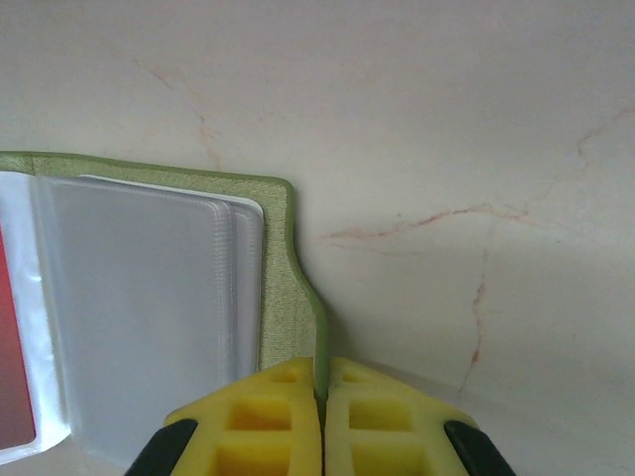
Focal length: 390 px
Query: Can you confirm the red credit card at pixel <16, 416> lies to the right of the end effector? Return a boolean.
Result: False
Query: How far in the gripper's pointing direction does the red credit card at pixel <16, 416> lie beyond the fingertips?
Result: 0.024 meters
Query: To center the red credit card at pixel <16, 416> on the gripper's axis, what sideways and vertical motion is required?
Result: 0.108 meters to the left, 0.046 meters down
